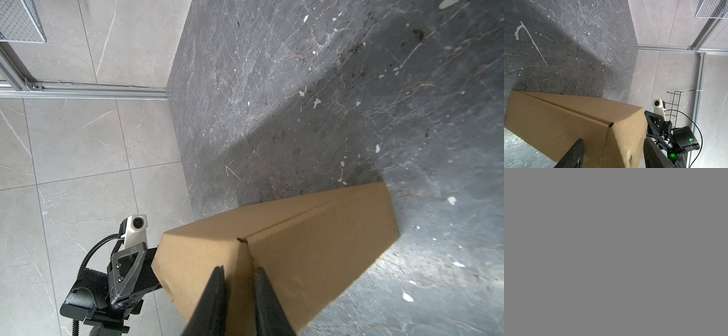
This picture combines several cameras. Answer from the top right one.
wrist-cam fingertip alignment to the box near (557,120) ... 5.8 centimetres left, then 1.1 centimetres up.
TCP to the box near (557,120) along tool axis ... 1.9 centimetres.
